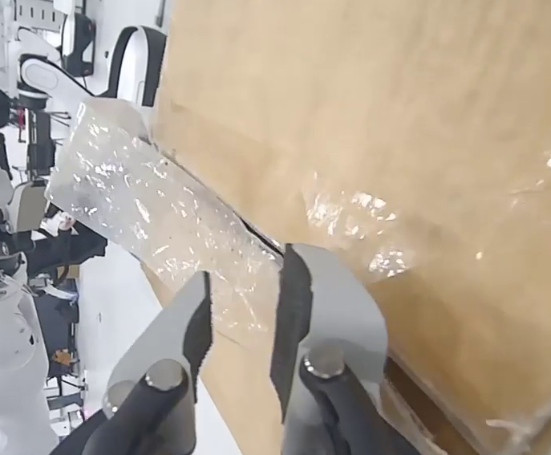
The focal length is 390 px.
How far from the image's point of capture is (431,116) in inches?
4.17

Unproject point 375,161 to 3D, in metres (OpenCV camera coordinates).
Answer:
(0.029, -0.019, 0.121)

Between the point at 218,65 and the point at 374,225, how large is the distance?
5.56 inches

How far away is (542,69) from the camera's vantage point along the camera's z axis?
84 mm

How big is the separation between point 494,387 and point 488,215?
0.129ft

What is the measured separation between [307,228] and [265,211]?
0.032 meters

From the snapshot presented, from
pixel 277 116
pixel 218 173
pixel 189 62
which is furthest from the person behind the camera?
pixel 189 62

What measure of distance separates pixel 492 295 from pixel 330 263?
0.038 meters

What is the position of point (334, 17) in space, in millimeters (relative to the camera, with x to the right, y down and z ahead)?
(19, -70, 139)

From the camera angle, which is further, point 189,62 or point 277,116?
point 189,62

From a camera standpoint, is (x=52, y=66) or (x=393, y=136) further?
(x=52, y=66)

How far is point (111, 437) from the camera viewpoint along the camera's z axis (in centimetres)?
6.2

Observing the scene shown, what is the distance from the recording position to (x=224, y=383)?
0.214 m

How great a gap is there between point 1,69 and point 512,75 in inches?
80.35

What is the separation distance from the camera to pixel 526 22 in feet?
0.286

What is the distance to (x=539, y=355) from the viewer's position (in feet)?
0.259

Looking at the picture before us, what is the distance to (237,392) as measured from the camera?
201 mm

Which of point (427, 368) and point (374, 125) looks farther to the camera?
point (374, 125)

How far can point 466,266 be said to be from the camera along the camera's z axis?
0.309 feet

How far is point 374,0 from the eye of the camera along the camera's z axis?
0.405 feet

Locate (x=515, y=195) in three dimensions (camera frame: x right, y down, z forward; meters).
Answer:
(0.052, -0.007, 0.087)

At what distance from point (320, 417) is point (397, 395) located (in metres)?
0.048

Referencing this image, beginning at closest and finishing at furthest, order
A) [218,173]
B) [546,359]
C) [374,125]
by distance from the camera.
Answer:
[546,359] < [374,125] < [218,173]
